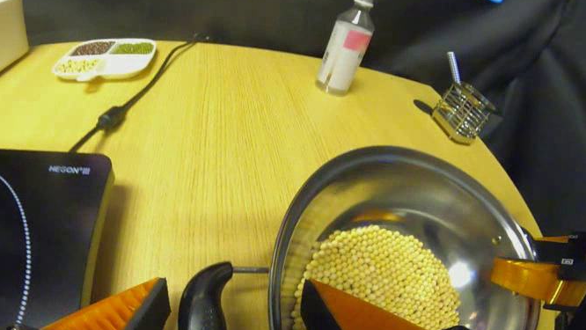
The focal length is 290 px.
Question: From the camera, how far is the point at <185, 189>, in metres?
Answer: 0.212 m

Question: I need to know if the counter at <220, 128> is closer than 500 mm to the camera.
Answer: yes

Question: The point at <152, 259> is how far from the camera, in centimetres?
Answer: 15.9 cm

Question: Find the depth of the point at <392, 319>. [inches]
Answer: 3.9 in

